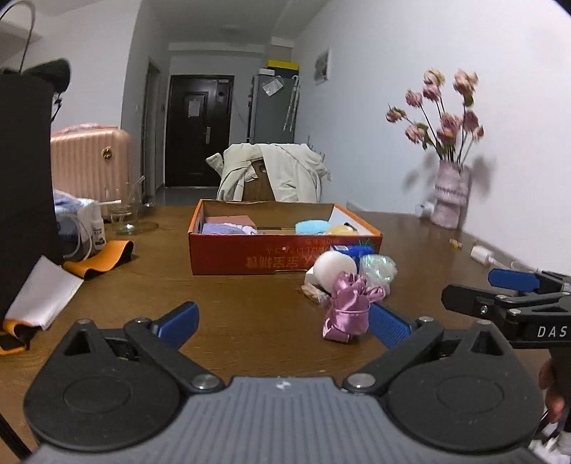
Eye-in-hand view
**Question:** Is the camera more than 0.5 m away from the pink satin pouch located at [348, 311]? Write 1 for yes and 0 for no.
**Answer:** 0

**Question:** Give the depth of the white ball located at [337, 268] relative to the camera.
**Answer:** 0.37 m

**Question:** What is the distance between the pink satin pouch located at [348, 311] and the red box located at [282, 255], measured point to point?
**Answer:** 0.17 m

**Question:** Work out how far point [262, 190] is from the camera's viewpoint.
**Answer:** 1.33 m

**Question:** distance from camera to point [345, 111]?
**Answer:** 1.81 m

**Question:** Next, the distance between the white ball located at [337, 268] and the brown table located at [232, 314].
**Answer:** 0.16 m

